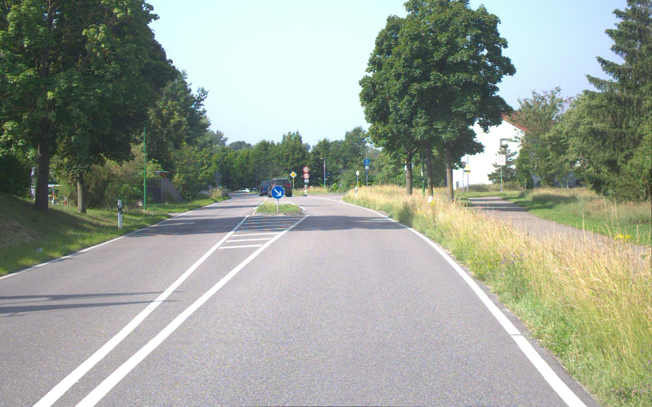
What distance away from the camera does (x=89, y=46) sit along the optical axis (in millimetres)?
39920

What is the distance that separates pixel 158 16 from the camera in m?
36.4

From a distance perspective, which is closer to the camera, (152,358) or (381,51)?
(152,358)

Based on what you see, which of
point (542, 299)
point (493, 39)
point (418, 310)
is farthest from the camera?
point (493, 39)

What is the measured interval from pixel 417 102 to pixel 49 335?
4040cm

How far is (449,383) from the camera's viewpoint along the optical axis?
28.8 feet

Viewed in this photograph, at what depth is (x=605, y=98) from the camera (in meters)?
66.0

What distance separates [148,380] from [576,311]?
169 inches

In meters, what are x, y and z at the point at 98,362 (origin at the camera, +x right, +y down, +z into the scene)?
(-1.88, 1.35, 9.70)

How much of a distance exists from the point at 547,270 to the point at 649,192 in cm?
3293

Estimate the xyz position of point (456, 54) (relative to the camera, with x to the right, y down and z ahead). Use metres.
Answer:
(5.81, -6.32, 50.86)

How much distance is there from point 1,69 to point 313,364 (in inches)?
1009

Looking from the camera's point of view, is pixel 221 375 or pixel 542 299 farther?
pixel 542 299

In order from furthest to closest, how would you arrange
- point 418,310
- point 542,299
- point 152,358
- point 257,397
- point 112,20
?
1. point 112,20
2. point 418,310
3. point 542,299
4. point 152,358
5. point 257,397

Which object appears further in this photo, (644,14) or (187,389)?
(644,14)

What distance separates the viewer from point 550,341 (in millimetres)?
11269

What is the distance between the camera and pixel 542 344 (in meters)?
11.0

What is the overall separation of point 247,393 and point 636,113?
60466 mm

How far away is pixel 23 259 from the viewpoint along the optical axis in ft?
75.4

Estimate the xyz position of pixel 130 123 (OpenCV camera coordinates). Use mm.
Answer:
(-7117, -2760, 42845)

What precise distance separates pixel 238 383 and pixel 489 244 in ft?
45.7

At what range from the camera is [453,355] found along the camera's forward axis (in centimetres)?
1027

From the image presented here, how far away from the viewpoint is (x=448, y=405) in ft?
26.4
